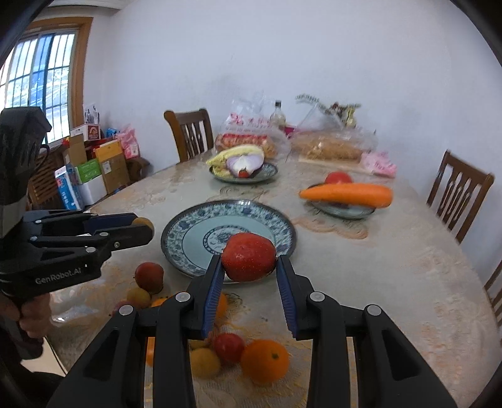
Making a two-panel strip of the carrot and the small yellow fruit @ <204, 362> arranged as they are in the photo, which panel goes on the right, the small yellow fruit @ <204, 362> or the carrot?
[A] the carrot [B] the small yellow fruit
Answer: A
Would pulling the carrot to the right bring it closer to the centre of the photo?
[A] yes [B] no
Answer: B
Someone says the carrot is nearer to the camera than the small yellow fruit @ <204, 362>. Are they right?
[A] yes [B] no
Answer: B
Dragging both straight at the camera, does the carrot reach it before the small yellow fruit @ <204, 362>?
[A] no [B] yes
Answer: A
